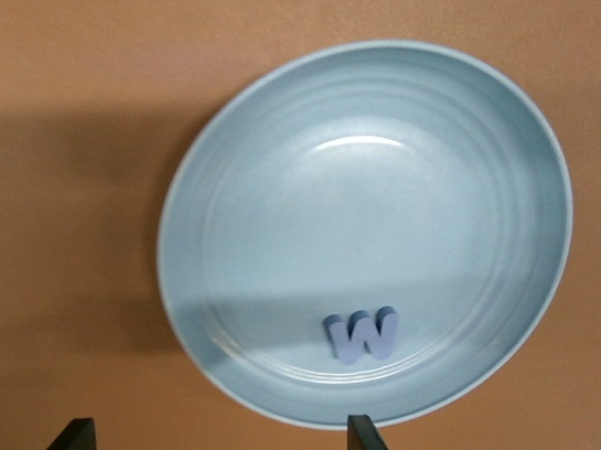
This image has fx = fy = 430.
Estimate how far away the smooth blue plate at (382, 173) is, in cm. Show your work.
Physical span ≈ 19.0 cm
Opposite edges: (159, 250), (571, 217)
Apparent span = √((571 - 159)² + (250 - 217)²) = 413 px
Depth = focal length × physical span / apparent span = 430 × 19.0 / 413 = 19.8 cm
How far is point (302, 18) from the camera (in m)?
0.18
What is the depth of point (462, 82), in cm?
18.3
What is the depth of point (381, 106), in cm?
19.5
